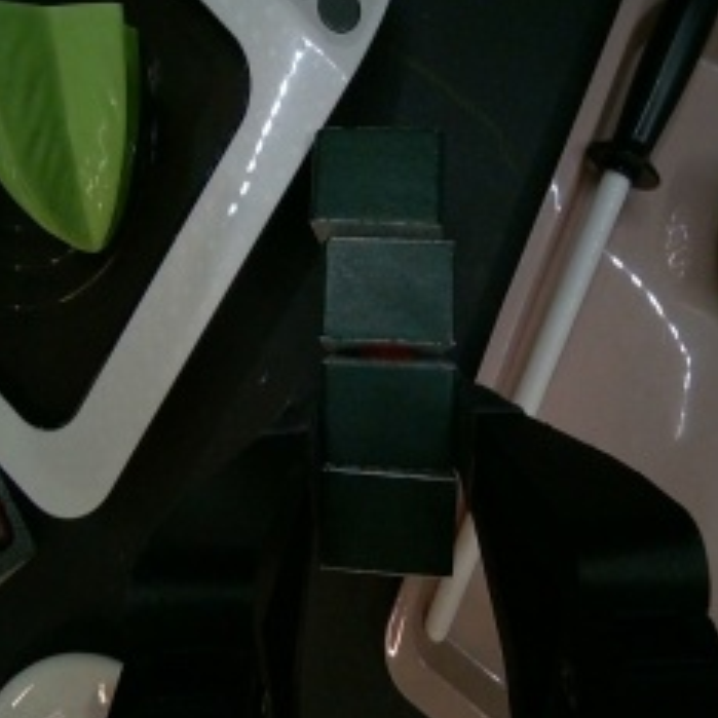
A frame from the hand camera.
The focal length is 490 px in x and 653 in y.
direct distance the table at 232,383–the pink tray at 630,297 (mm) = 148
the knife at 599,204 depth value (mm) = 159
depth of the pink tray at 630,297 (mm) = 170
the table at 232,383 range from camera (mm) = 188
